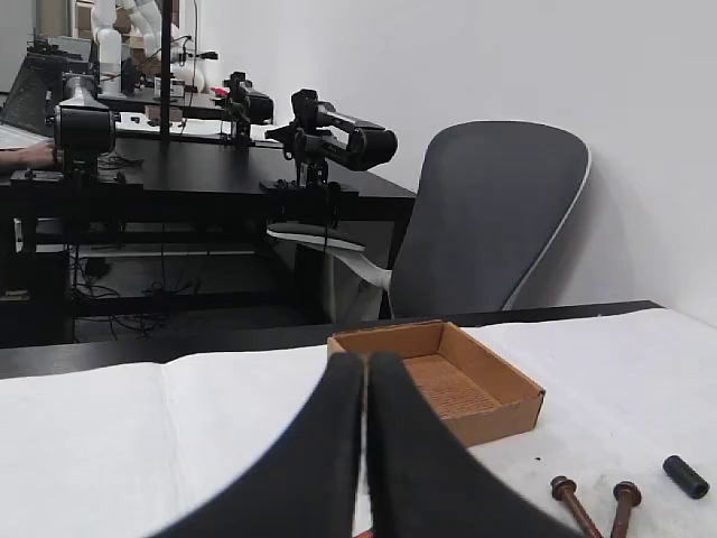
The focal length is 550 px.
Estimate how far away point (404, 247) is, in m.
1.35
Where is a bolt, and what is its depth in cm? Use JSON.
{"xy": [564, 487], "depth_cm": 42.8}
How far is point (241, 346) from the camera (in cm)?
60.1
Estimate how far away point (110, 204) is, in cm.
122.2
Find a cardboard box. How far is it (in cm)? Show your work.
Position in the image: (482, 397)
Edge pixels: (376, 328), (527, 431)
Size in pixels = √((527 − 376)² + (431 − 328)²) = 183 px
Real size ≈ 17.8 cm
Depth = focal length × real size / size in pixels = 550 × 17.8 / 183 = 53.5 cm
